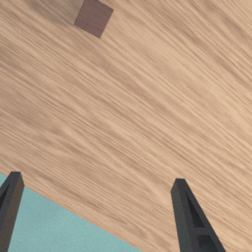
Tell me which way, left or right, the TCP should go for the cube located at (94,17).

Relative to the gripper, the cube located at (94,17) is on the left.

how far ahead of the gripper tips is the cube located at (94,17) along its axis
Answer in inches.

Looking down the gripper's axis, the fingertips are behind the cube located at (94,17) by 7.0 in.

